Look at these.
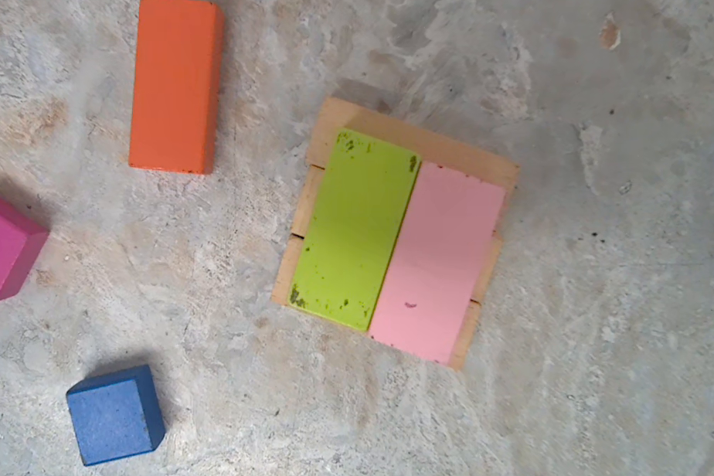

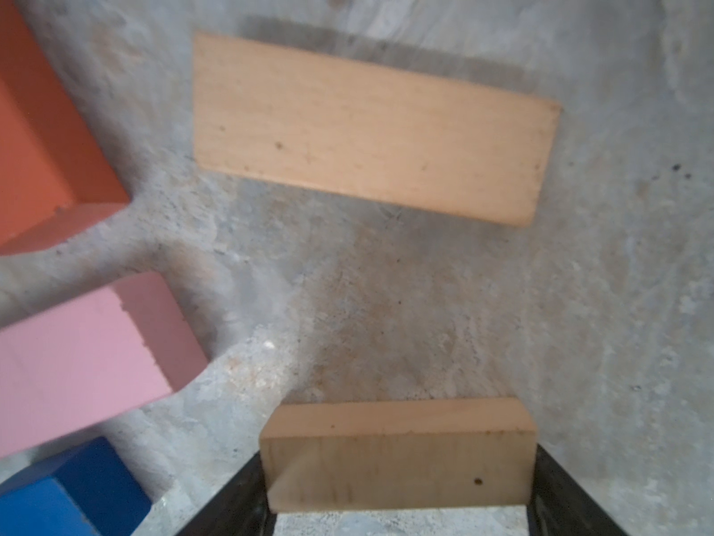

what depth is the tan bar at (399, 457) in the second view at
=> 7.8 centimetres
